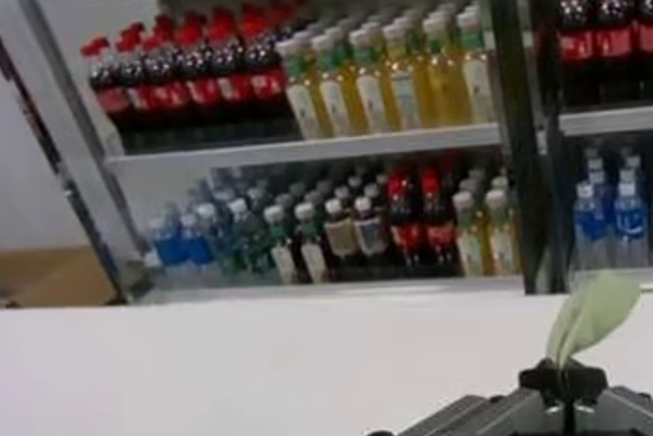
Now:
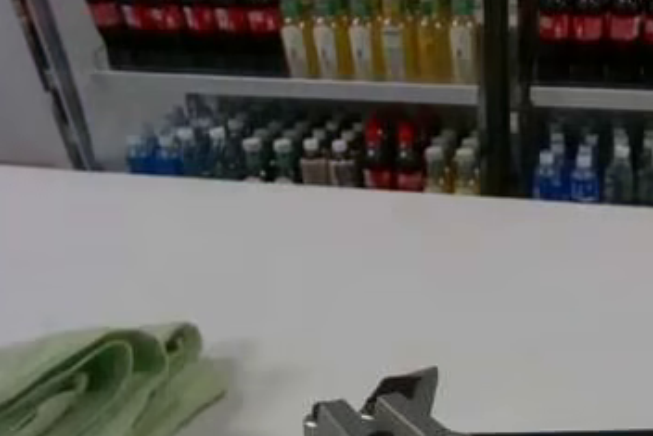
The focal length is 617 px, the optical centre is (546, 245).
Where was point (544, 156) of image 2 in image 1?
[582, 189]
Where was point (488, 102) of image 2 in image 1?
[513, 140]
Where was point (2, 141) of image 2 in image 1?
[52, 229]
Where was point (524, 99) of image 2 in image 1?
[553, 130]
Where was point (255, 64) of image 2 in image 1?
[265, 130]
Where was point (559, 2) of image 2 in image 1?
[579, 18]
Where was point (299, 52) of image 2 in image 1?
[308, 112]
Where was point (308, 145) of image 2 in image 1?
[331, 207]
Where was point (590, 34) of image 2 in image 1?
[618, 49]
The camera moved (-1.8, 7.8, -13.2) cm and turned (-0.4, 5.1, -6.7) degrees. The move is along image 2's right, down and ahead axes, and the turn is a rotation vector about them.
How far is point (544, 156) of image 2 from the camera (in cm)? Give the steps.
Same point in image 1: (582, 189)
Lens distortion: small
With the camera's turn undone = (582, 189) rotated by (0.4, -5.1, 6.7) degrees = (534, 186)
Shift in y = 186 - 156 = 30 px
Pixels from centre = 186 - 245 = -59 px
Depth = (focal length × move down - pixels from centre × move ahead) / shift = (617 × 7.8 - (-59) × (-13.2)) / 30 = (4812.6 - 778.8) / 30 = 4033.8 / 30 = 134.5 cm
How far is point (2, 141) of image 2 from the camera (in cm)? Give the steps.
Same point in image 1: (52, 229)
Lens distortion: small
With the camera's turn undone = (52, 229) rotated by (0.4, -5.1, 6.7) degrees = (-39, 158)
Shift in x = -39 - 2 = -41 px
Pixels from centre = -39 - 546 = -585 px
Depth = (focal length × move right - pixels from centre × move ahead) / shift = (617 × (-1.8) - (-585) × (-13.2)) / (-41) = (-1110.6 - 7722) / (-41) = -8832.6 / (-41) = 215.4 cm
